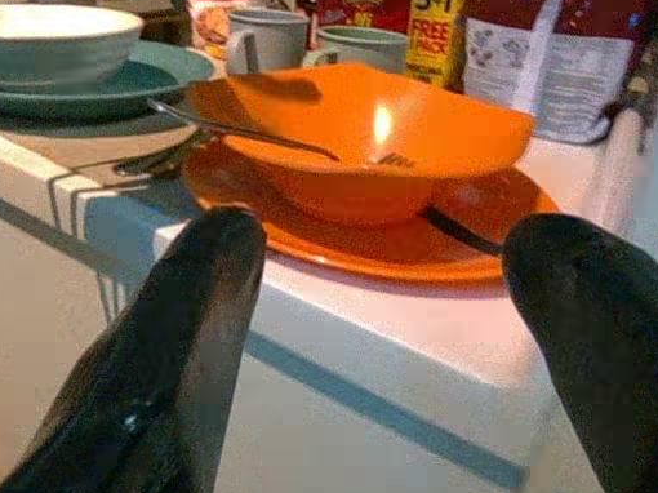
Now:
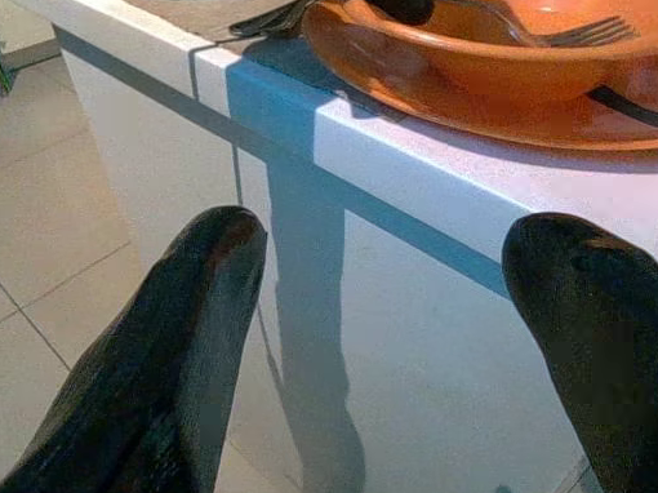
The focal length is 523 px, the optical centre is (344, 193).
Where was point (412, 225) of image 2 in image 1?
[279, 354]
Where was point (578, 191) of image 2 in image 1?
[418, 315]
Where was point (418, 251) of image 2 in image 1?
[287, 380]
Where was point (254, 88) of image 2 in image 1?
[128, 225]
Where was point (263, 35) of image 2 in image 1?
[146, 175]
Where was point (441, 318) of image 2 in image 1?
[314, 449]
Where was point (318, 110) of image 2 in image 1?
hidden
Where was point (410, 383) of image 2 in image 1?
out of view
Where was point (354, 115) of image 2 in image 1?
hidden
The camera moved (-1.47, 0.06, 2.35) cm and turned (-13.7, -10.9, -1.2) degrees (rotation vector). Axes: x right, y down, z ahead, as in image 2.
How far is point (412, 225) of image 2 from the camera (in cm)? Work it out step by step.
In image 1: (279, 354)
Lens distortion: small
Without the rotation = (279, 354) rotated by (13.7, 10.9, 1.2) degrees = (378, 223)
Disparity in x = 378 − 412 = -34 px
Pixels from centre = 378 − 344 = 34 px
Depth = (focal length × move right − pixels from centre × move ahead) ÷ disparity = (523 × (-1.47) − 34 × 2.35) ÷ (-34) = (-768.81 − 79.9) ÷ (-34) = -848.71 ÷ (-34) = 25.0 cm
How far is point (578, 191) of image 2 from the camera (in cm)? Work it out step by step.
In image 1: (418, 315)
Lens distortion: small
Without the rotation = (418, 315) rotated by (13.7, 10.9, 1.2) degrees = (519, 193)
Disparity in x = 519 − 578 = -59 px
Pixels from centre = 519 − 344 = 175 px
Depth = (focal length × move right − pixels from centre × move ahead) ÷ disparity = (523 × (-1.47) − 175 × 2.35) ÷ (-59) = (-768.81 − 411.25) ÷ (-59) = -1180.06 ÷ (-59) = 20.0 cm
